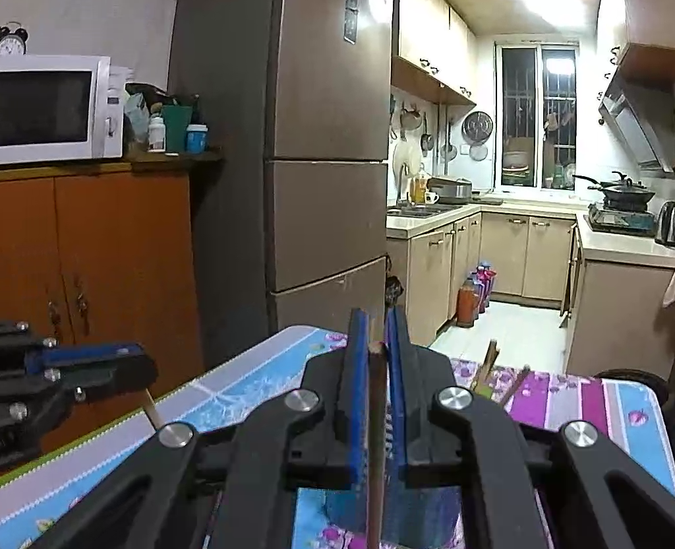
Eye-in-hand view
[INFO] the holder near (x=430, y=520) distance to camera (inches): 12.8
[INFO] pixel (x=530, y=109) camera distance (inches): 121.4
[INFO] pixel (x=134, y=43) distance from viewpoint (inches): 43.8
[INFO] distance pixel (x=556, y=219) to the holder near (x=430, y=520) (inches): 115.2
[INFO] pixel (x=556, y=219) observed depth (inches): 107.1
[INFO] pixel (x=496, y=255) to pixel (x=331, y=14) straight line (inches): 97.5
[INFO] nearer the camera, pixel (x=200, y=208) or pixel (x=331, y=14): pixel (x=331, y=14)
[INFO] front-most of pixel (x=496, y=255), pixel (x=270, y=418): pixel (x=270, y=418)
